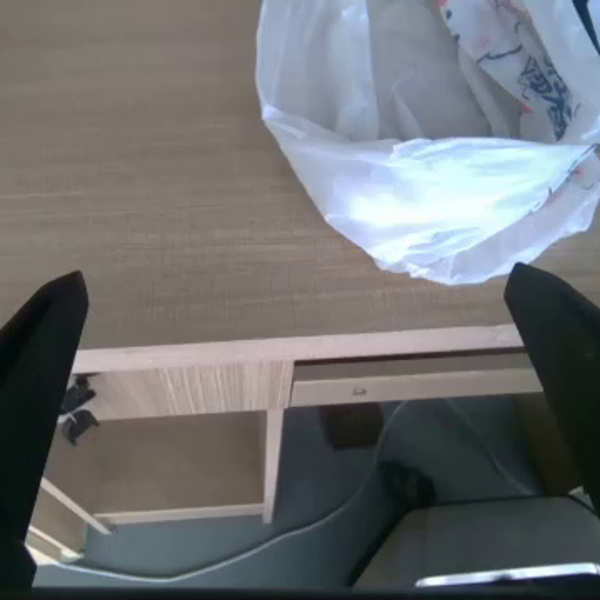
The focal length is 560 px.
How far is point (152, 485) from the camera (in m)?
0.80
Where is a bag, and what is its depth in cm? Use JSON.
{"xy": [437, 99], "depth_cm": 40.6}
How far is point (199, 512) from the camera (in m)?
0.82
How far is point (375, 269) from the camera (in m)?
0.33
